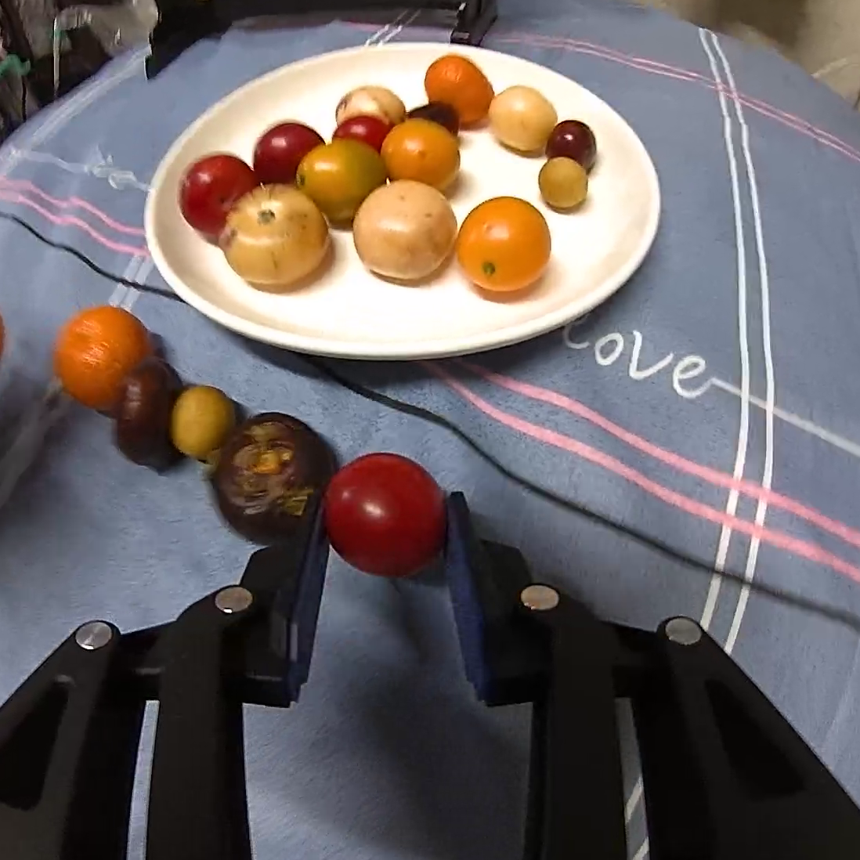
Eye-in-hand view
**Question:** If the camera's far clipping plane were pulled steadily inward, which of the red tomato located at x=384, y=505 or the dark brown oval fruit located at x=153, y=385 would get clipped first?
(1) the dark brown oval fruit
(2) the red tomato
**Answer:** 1

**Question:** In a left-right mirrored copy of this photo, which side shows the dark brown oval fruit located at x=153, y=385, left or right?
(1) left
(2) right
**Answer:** 2

